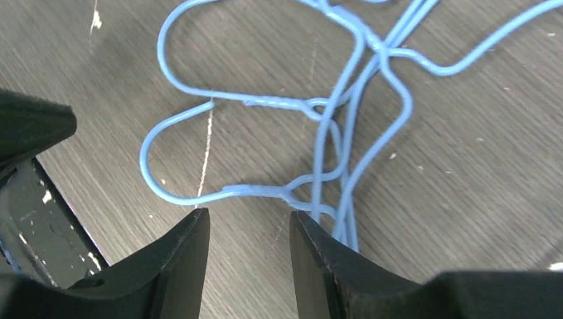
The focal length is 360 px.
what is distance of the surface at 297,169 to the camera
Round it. 0.19 m.
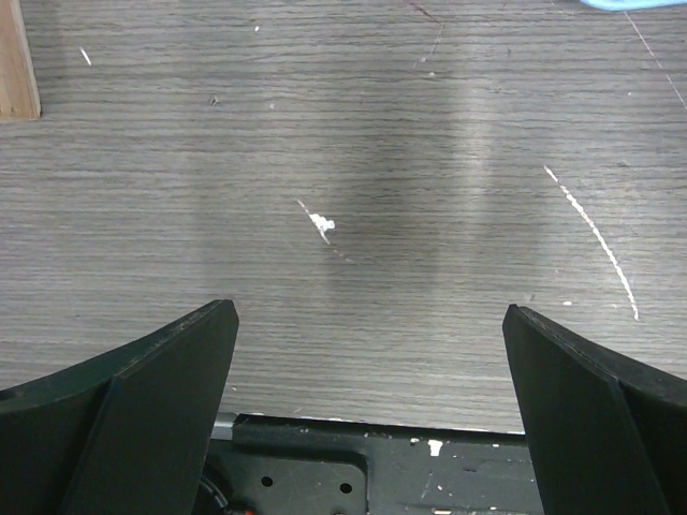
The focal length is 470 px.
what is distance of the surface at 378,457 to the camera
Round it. 0.23 m.
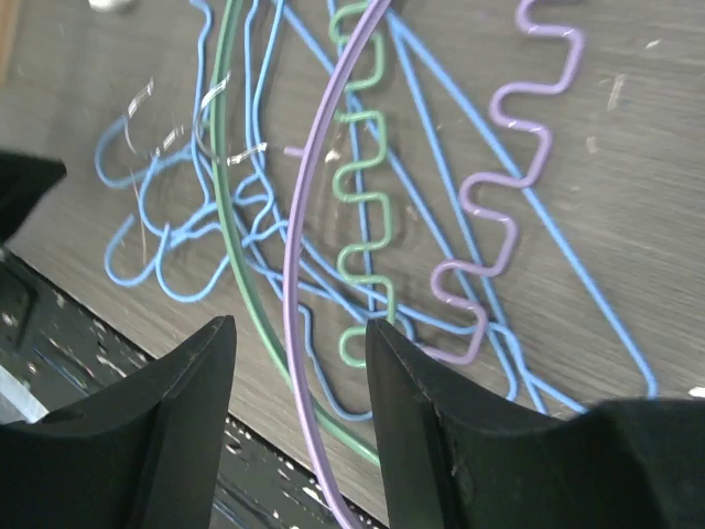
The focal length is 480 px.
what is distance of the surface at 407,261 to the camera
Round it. 0.28 m.
